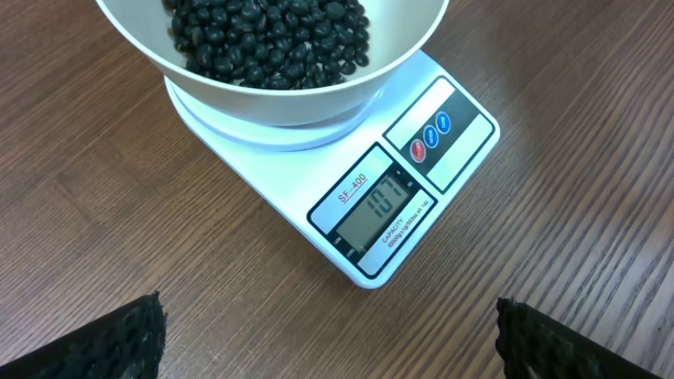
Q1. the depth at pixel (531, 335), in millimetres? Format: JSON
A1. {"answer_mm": 83}

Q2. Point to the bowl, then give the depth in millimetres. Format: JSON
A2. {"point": [404, 53], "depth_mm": 165}

